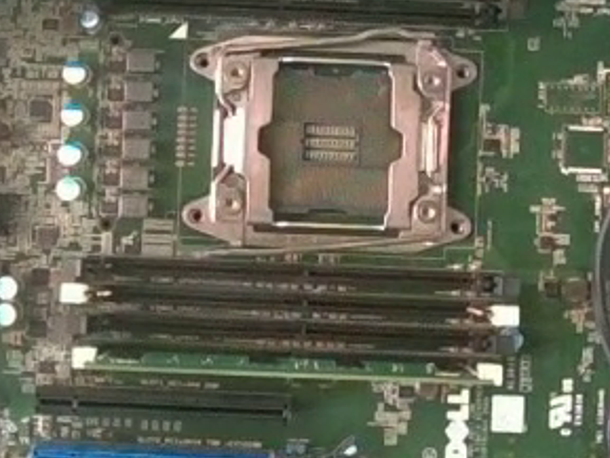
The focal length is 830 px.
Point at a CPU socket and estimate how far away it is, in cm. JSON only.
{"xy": [332, 125], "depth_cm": 30.4}
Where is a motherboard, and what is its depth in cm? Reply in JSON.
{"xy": [256, 172], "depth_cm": 29.8}
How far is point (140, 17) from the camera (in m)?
0.31
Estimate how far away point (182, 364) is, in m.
0.28
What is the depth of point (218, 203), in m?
0.30
